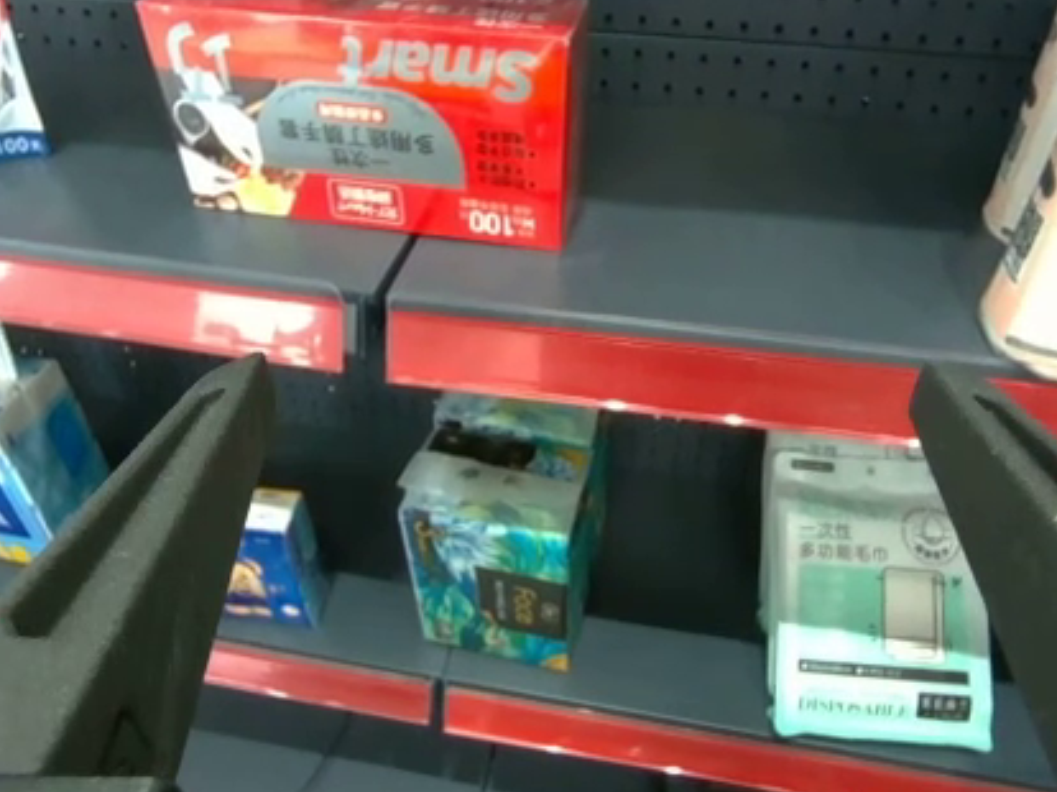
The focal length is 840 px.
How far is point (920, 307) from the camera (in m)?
0.45
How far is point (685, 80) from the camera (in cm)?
61.7
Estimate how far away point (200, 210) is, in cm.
50.8
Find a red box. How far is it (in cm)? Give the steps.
Position in the image: (374, 100)
Endpoints: (165, 90), (577, 124)
Size in pixels = √((577 - 165)² + (124 - 90)²) = 413 px
Physical size ≈ 22.9 cm
Depth = focal length × physical size / size in pixels = 840 × 22.9 / 413 = 46.6 cm
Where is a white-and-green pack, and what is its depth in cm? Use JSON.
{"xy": [874, 604], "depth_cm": 68.5}
